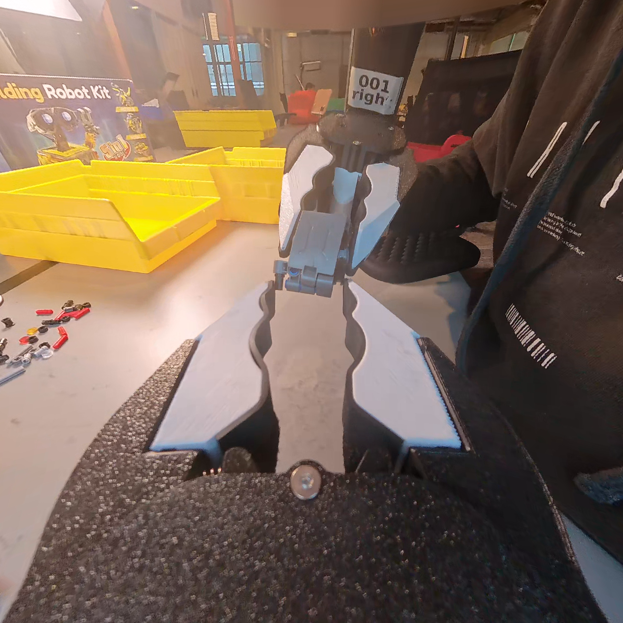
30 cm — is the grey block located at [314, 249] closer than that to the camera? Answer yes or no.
yes
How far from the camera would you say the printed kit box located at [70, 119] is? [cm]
Depth: 49.0 cm.
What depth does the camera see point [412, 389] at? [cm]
Estimated at 7.6 cm.
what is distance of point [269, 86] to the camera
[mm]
Somewhere near 4022 mm.
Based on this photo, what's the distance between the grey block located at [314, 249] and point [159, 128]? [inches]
~39.3 in
